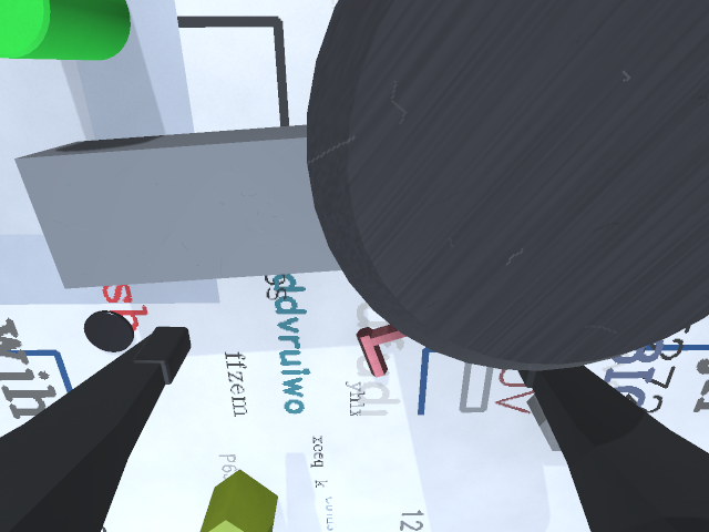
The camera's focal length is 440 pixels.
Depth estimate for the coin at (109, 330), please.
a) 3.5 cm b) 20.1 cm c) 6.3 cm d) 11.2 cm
b
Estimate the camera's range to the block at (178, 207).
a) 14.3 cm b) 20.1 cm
a
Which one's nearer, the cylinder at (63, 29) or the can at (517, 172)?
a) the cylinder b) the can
b
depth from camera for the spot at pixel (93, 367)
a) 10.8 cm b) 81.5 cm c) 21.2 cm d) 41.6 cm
c
